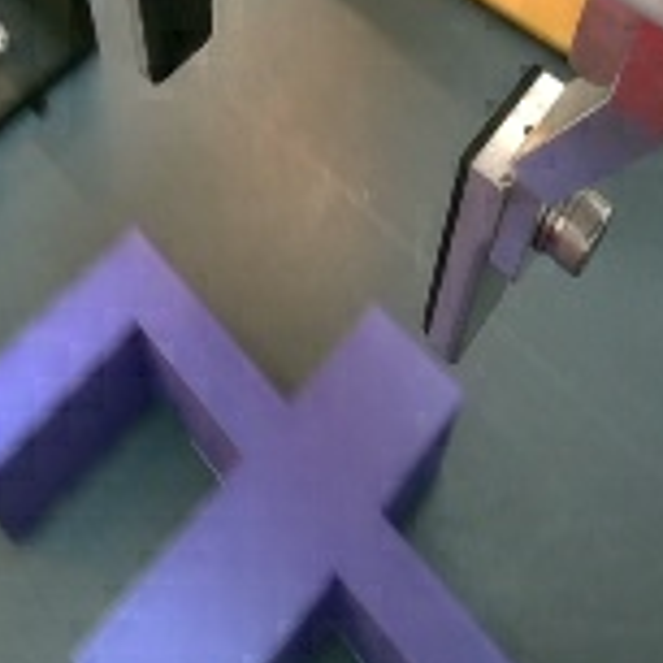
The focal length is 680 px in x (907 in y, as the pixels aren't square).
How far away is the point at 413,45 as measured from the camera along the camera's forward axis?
0.904 feet

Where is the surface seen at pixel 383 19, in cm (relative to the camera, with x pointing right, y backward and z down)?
(2.1, -28.2, -9.8)

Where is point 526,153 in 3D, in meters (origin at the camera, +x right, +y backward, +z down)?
(0.031, -0.111, -0.021)

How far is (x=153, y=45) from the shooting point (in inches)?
6.59

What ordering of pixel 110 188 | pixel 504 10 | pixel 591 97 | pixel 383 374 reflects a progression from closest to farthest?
pixel 591 97, pixel 383 374, pixel 110 188, pixel 504 10

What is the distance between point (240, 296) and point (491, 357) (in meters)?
0.081

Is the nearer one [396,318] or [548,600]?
[548,600]

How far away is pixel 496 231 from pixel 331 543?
6.8cm

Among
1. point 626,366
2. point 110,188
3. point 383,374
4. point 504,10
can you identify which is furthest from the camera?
point 504,10

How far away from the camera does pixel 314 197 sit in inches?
9.46

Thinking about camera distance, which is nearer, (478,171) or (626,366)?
(478,171)

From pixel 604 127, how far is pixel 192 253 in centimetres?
15.4

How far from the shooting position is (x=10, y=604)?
0.578ft

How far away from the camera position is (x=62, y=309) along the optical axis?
180mm

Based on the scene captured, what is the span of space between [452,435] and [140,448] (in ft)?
0.302

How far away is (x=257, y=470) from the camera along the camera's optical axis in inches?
6.46

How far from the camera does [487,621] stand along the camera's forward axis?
18.2 centimetres

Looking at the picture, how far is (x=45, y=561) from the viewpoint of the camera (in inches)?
7.14

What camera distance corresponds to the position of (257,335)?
215 mm

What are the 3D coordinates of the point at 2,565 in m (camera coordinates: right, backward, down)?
(-0.091, -0.180, 0.049)

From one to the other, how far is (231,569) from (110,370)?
0.187 ft

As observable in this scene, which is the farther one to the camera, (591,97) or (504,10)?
(504,10)

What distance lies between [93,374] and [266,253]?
0.073 meters
